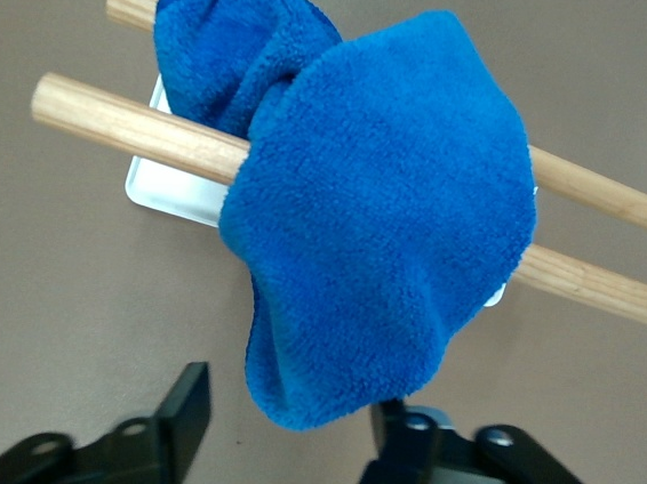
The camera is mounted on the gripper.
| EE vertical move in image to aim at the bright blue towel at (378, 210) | up |
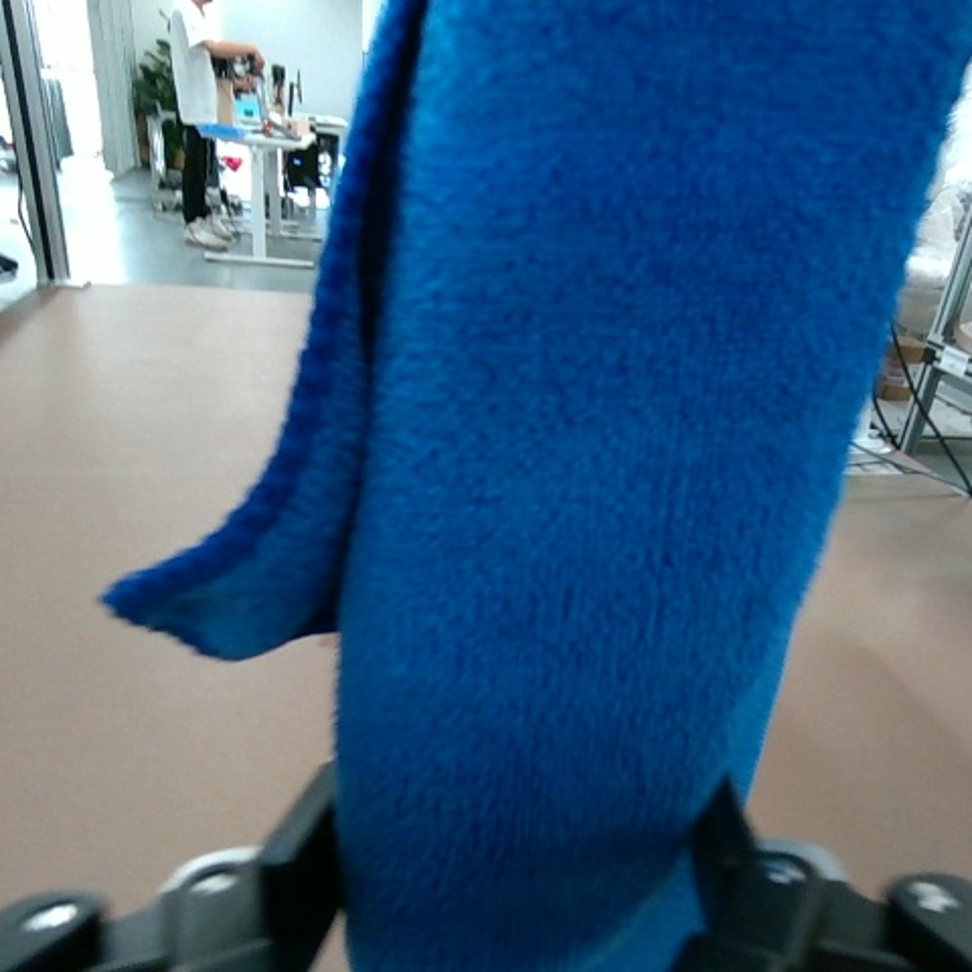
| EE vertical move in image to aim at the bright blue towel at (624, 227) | up |
